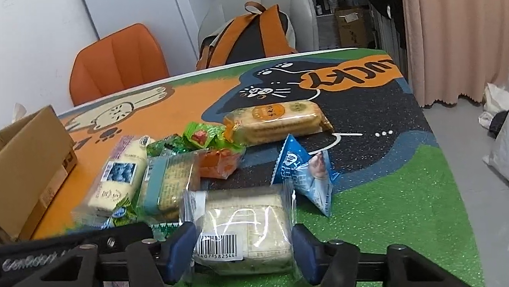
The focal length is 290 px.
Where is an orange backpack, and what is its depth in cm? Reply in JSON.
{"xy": [253, 32], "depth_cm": 80.1}
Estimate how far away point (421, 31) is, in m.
1.191
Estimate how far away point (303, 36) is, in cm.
75.9
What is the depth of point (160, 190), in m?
0.222
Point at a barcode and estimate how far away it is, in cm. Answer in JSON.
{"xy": [218, 247], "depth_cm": 13.5}
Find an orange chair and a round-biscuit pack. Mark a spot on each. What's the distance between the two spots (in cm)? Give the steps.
Orange chair: pixel (118, 63), depth ~ 117.2 cm
Round-biscuit pack: pixel (272, 120), depth ~ 26.6 cm
Difference in the image plane ~ 70.6 cm
Depth difference = 117.2 - 26.6 = 90.6 cm
Distance = sqrt(difference in the image plane**2 + depth difference**2) = sqrt(70.6**2 + 90.6**2) = 114.9 cm
